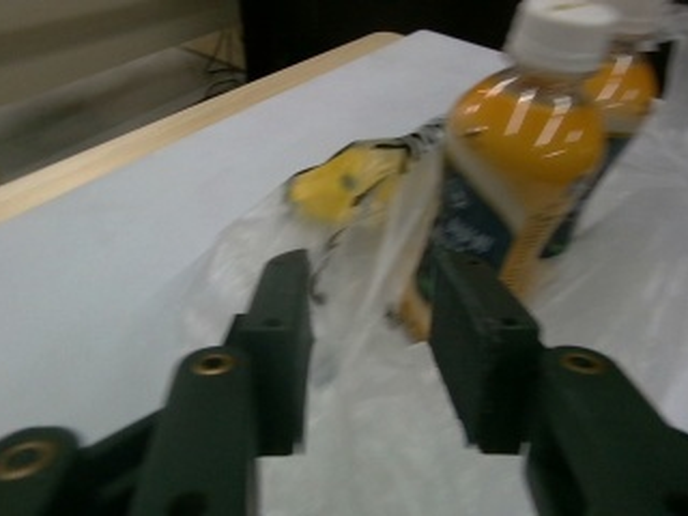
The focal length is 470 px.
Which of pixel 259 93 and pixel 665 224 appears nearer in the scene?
pixel 665 224

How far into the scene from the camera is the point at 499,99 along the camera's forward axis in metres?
0.174

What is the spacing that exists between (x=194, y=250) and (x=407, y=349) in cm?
14.5

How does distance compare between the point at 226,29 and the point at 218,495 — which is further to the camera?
the point at 226,29

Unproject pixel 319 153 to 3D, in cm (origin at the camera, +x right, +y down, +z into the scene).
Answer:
(-2.1, -8.5, 38.3)

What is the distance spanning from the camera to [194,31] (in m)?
1.673

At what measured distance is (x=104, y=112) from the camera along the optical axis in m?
1.720

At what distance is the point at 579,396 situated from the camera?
62 millimetres

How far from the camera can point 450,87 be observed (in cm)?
49.7

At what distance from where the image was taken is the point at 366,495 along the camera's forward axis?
0.191m

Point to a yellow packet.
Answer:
(345, 183)

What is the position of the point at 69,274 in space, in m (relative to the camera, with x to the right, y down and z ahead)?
(-0.162, 0.010, 0.269)

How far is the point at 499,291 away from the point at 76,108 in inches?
78.95

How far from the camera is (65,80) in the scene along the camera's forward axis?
134.6cm

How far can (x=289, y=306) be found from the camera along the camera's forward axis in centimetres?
8.1

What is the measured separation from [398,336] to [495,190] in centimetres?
10.2

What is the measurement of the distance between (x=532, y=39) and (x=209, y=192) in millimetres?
240

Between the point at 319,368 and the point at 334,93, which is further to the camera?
the point at 334,93
